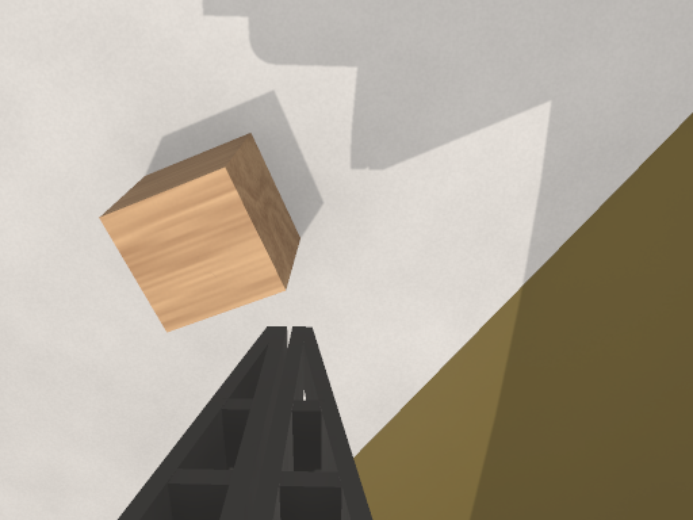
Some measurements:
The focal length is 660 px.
point (584, 198) depth from viewpoint = 0.150 m
the cube at (206, 234) depth from viewpoint = 0.127 m
point (611, 271) depth from viewpoint = 0.158 m
point (402, 473) depth from viewpoint = 0.186 m
point (96, 191) depth from viewpoint = 0.154 m
point (680, 232) depth from viewpoint = 0.153 m
point (41, 58) distance from lens = 0.142 m
range point (680, 232) to the cube at (206, 234) = 0.108 m
